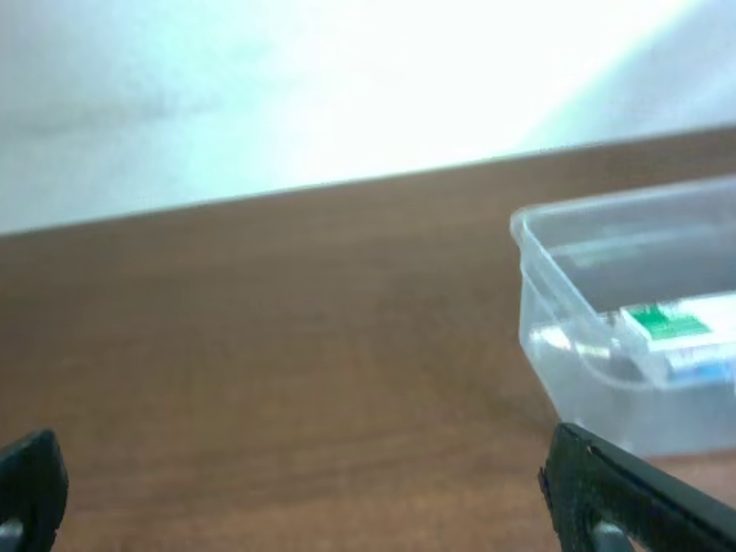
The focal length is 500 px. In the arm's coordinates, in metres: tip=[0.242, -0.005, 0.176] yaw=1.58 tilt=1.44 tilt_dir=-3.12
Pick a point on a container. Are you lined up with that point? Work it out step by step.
Container: at (698, 238)
Going straight down, the gripper lands: below the image
Error right in the image ≈ 0.246 m
Error up in the image ≈ 0.227 m
Image right, in the arm's axes = (cos(yaw), sin(yaw)) = (cos(1.58), sin(1.58)) = (-0.009, 1.000)
Image up, in the arm's axes = (-sin(yaw), cos(yaw)) = (-1.000, -0.009)
Move = error right × image right + error up × image up = 0.246 × (-0.009, 1.000) + 0.227 × (-1.000, -0.009) = (-0.229, 0.244) m
Goal = tip + move = (0.242, -0.005) + (-0.229, 0.244) = (0.013, 0.239) m
Length of the move = √((-0.229)² + 0.244²) = 0.335 m
Lined up (within 0.02 m)? 0.335 ≥ 0.02, so no
